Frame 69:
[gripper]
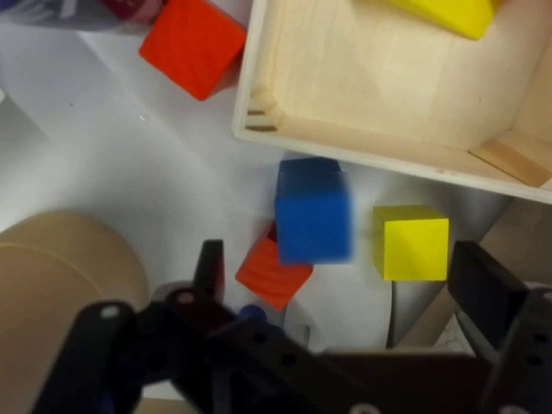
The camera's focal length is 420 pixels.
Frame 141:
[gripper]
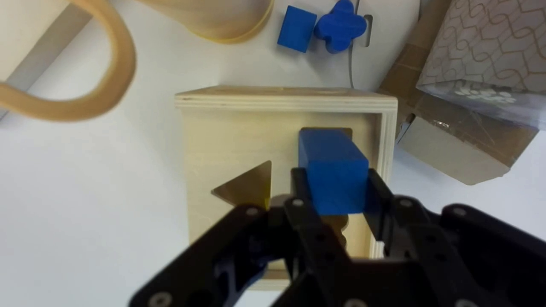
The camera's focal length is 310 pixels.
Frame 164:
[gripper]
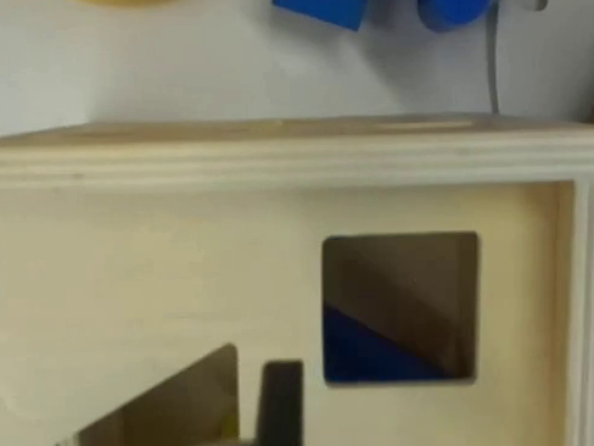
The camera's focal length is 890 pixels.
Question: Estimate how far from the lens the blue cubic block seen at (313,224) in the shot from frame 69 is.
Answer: 15.8 cm

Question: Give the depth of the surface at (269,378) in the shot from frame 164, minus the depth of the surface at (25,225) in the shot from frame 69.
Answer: -6.1 cm

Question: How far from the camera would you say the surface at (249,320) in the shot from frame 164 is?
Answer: 19.2 cm

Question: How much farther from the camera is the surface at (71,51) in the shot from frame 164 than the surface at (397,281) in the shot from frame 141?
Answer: 22.2 cm

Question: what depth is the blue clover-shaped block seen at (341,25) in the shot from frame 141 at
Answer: 27.8 cm

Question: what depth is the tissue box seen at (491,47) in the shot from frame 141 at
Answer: 19.7 cm

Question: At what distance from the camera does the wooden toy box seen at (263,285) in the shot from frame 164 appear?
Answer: 19.0 cm

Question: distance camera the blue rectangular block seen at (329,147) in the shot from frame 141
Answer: 17.0 cm

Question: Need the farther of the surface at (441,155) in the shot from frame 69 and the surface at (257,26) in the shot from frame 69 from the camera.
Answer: the surface at (441,155) in the shot from frame 69

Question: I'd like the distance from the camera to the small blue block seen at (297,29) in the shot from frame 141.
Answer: 29.8 cm

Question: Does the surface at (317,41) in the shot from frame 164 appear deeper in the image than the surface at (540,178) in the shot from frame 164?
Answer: yes

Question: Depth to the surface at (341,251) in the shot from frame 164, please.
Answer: 19.7 cm

